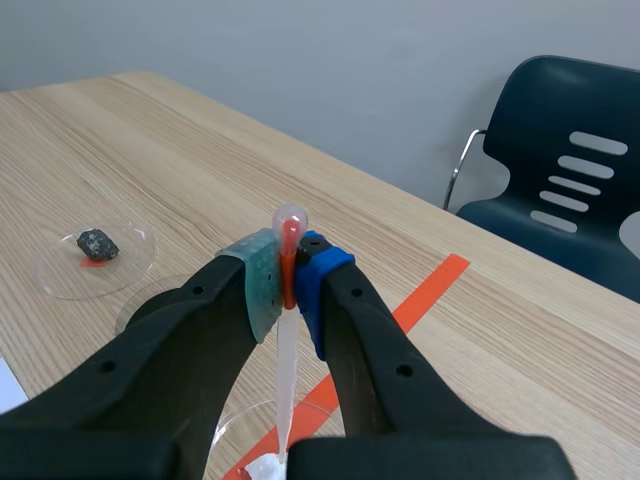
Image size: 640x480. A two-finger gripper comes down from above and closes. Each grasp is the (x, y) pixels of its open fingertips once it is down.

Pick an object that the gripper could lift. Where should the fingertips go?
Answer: [[71, 256], [127, 247]]

